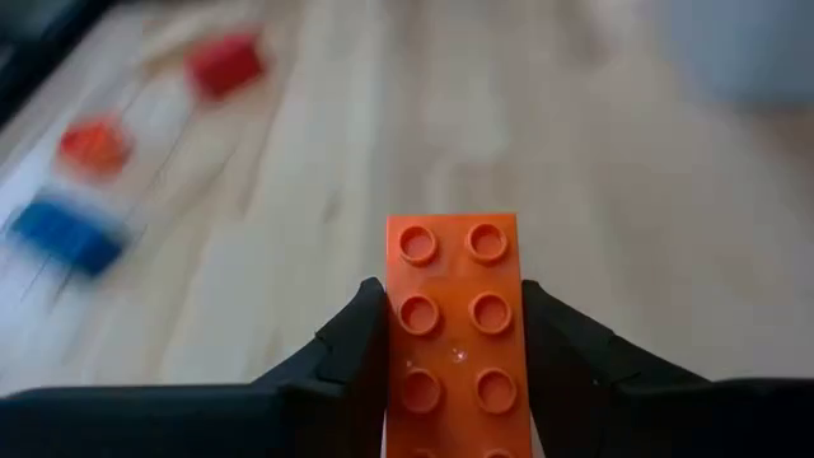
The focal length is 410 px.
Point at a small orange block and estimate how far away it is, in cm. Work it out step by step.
Location: (94, 148)
Edge pixels: (93, 118), (93, 177)
Size in the image = 177 - 118 = 59 px
True size ≈ 4.2 cm
Depth = focal length × true size / size in the image = 410 × 4.2 / 59 = 29.2 cm
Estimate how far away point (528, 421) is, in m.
0.085
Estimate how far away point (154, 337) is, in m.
0.204
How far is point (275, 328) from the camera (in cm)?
19.7
